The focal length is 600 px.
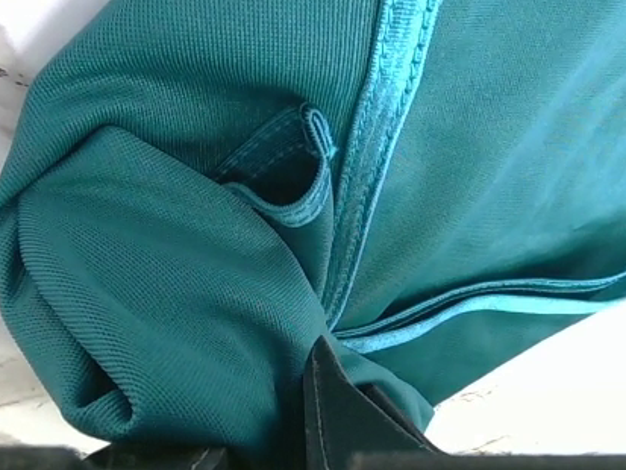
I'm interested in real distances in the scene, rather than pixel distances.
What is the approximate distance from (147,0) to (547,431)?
0.392 meters

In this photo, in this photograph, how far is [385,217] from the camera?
0.155 m

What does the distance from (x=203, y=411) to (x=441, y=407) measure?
8.25 inches

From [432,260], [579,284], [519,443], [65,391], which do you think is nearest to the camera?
[65,391]

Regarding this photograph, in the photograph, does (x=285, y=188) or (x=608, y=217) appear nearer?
(x=285, y=188)

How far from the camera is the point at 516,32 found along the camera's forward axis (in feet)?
0.443

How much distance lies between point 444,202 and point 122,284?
93 mm

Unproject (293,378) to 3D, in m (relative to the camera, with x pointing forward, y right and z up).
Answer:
(0.109, -0.004, -0.027)

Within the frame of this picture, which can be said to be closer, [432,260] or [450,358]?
[432,260]

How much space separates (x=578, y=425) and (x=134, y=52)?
1.399 ft

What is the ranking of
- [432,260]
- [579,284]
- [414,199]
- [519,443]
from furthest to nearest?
[519,443]
[579,284]
[432,260]
[414,199]

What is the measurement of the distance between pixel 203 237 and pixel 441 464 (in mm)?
83

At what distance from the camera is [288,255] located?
0.120 meters

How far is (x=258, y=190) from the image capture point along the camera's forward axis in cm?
12.4

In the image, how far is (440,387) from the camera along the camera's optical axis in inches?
8.84

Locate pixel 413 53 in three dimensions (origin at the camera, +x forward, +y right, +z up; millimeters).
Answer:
(122, 20, 36)

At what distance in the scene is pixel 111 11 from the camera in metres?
0.093

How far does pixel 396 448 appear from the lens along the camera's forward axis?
7.6 cm

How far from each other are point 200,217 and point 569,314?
0.169 m

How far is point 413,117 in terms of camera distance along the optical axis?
0.136 m

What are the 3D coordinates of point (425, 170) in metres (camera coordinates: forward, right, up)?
(0.150, 0.028, 0.016)

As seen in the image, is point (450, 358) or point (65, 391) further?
point (450, 358)

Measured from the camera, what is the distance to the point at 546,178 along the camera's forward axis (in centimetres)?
18.1
